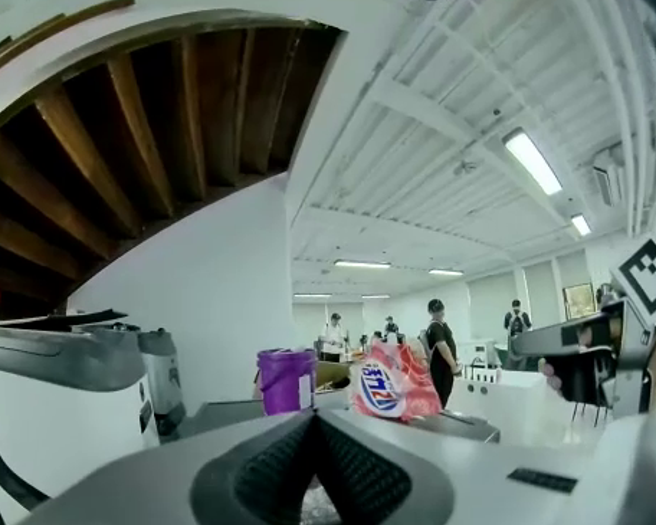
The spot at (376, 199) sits 2.66 meters from the camera.
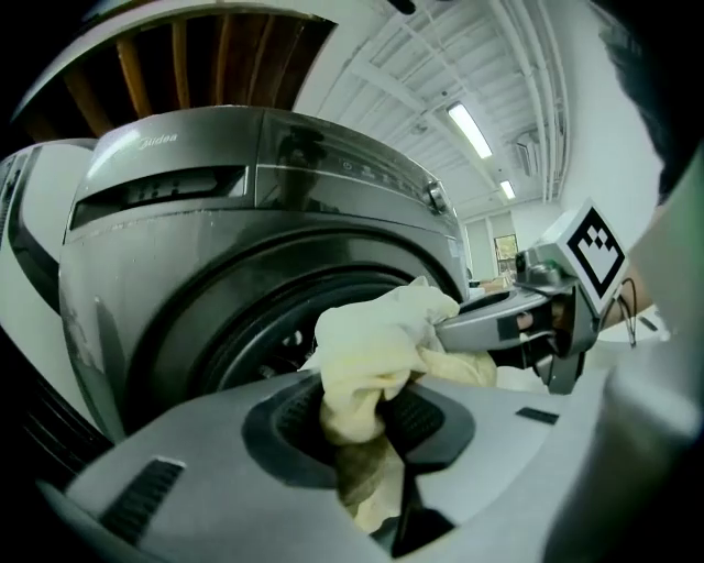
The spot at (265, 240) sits 0.10 meters from the camera.
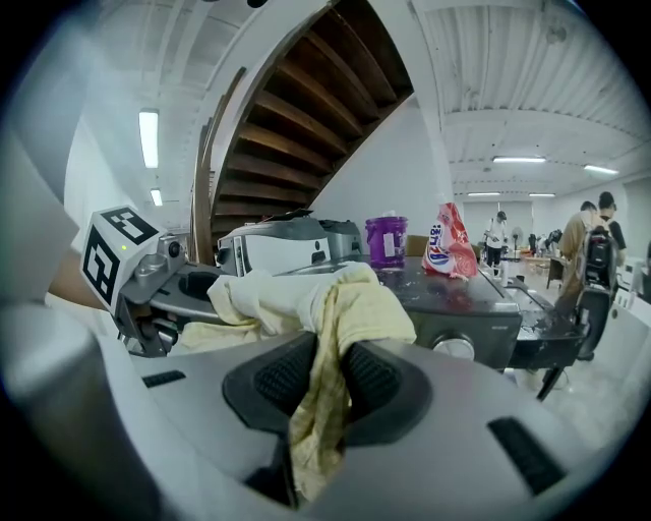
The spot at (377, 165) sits 1.49 meters from the camera.
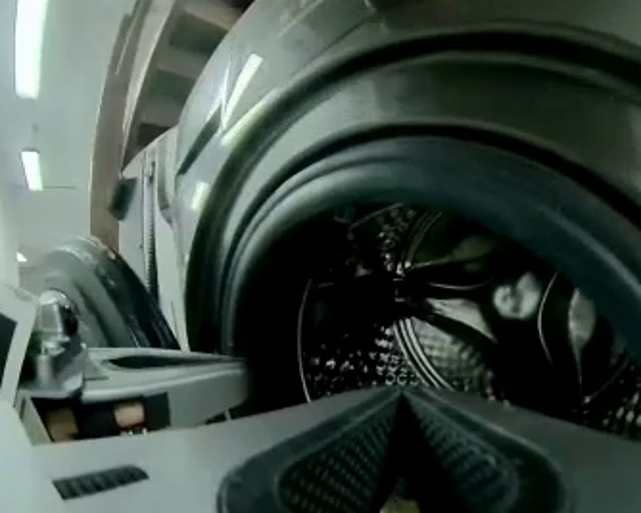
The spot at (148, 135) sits 1.43 meters from the camera.
